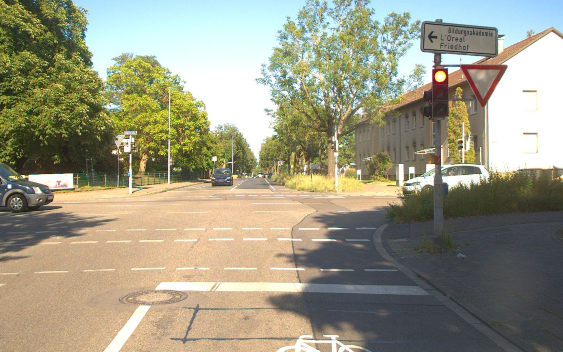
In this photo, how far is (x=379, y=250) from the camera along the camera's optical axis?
33.1 feet

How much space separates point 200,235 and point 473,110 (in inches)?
1276

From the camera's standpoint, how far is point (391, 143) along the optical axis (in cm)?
5796

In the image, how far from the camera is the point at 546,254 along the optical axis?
8.68 meters

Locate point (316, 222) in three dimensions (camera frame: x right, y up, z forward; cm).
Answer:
(92, -118, 1456)

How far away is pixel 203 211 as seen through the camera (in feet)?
61.7

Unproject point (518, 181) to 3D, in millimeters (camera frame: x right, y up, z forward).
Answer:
(6594, -159, 15275)

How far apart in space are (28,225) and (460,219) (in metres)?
11.4

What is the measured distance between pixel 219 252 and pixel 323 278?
2.73m

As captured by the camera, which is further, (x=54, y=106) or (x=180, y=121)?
(x=180, y=121)

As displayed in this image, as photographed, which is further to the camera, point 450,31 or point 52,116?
point 52,116

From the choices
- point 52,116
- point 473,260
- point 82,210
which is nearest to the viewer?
point 473,260

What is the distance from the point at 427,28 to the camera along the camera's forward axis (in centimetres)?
961

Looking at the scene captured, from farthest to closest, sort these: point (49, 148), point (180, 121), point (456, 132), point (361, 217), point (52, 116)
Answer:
point (180, 121), point (456, 132), point (49, 148), point (52, 116), point (361, 217)

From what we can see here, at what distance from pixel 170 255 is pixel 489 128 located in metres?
32.3

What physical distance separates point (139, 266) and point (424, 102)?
143ft

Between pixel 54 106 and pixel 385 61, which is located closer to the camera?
pixel 54 106

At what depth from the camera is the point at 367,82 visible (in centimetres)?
3624

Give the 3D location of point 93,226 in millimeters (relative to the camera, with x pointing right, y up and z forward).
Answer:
(-4969, -1262, 14427)

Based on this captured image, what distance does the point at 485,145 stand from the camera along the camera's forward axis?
1482 inches

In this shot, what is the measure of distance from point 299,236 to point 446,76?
45221mm

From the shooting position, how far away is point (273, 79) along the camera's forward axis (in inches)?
1526

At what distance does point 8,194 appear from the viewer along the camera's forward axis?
63.2 feet
